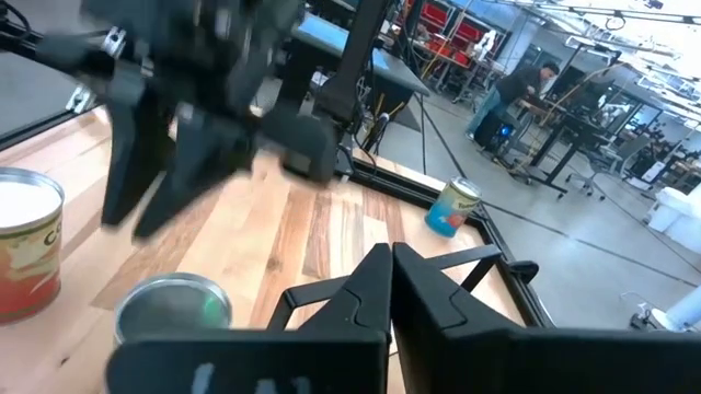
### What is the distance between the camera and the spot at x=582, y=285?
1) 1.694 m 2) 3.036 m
2) 3.036 m

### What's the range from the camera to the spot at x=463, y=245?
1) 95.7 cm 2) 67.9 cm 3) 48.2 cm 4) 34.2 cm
2) 67.9 cm

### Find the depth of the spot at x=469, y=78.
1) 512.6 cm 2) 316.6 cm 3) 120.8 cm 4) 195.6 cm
1) 512.6 cm

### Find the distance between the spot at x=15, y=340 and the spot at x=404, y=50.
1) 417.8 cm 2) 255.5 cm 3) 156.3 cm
3) 156.3 cm

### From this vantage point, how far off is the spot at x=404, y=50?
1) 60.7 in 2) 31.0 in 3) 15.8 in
1) 60.7 in

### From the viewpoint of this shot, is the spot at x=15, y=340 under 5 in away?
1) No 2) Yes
1) No

